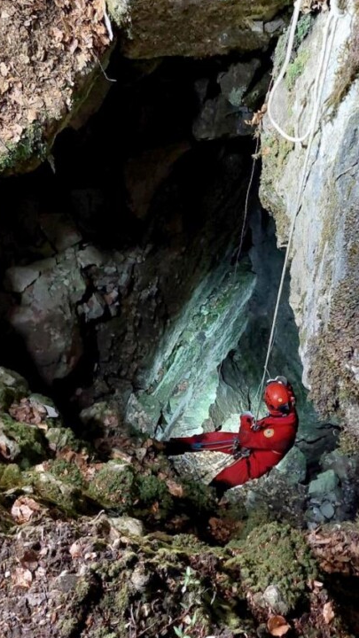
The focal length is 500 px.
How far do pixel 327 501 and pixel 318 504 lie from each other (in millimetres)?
143

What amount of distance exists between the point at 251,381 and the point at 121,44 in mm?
5547

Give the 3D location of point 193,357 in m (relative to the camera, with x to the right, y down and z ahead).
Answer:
(0.24, 0.62, 8.22)

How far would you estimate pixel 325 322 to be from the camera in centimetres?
305

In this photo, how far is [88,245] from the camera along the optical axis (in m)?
6.84

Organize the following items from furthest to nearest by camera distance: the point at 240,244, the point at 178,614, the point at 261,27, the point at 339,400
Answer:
the point at 240,244, the point at 261,27, the point at 339,400, the point at 178,614

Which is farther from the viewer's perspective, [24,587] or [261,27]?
[261,27]

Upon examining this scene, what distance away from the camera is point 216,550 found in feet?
9.85

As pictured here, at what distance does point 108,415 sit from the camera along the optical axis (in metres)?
6.48

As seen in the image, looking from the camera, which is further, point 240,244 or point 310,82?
point 240,244

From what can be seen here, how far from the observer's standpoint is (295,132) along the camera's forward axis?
339cm

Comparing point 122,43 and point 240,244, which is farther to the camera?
point 240,244

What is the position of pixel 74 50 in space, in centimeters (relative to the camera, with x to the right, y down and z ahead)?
(-79, -205, 380)

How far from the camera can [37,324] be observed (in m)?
6.33

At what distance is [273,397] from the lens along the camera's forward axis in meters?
6.00

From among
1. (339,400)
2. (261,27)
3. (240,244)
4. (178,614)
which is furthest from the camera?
(240,244)

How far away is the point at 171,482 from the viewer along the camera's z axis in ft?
16.2

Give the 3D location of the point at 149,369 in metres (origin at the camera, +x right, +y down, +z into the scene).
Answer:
(-0.46, 0.77, 7.79)

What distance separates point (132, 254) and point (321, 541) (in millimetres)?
4666

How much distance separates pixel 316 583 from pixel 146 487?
1794 millimetres

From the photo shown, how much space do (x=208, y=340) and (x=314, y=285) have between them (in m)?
5.17

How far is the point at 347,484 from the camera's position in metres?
6.72

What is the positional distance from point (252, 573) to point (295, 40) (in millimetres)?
3502
